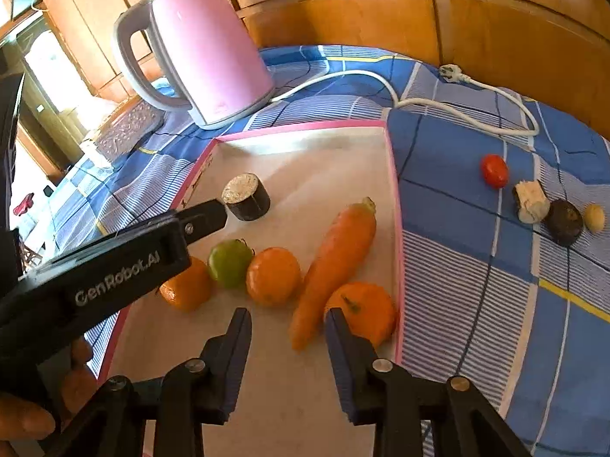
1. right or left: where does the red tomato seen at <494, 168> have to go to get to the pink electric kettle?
Left.
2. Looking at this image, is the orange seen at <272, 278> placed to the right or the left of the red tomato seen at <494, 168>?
Left.
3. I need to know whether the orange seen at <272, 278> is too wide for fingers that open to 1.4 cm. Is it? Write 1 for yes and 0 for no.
1
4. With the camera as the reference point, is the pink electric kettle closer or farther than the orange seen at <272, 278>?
Farther.
